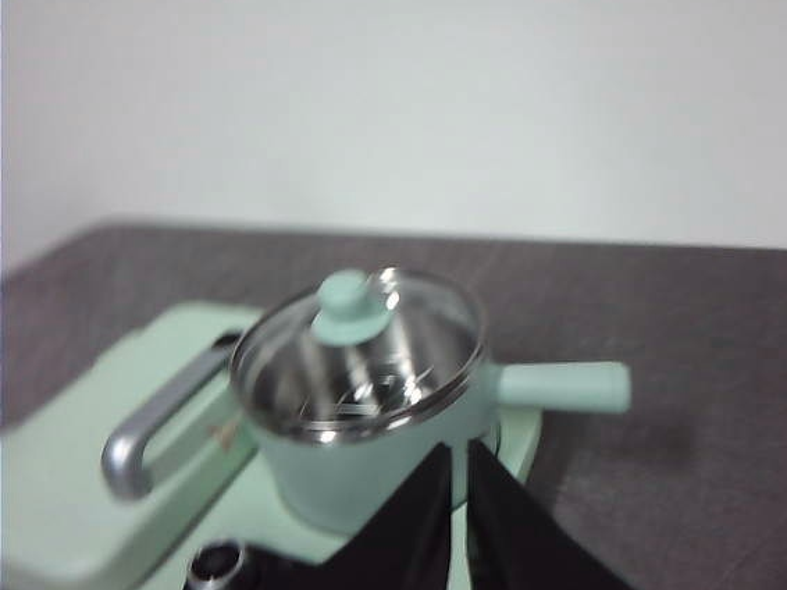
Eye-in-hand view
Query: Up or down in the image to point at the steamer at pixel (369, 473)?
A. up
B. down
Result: B.
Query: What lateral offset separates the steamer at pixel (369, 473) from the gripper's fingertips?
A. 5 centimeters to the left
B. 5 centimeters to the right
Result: A.
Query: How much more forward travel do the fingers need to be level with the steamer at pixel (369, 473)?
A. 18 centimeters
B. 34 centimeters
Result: A.
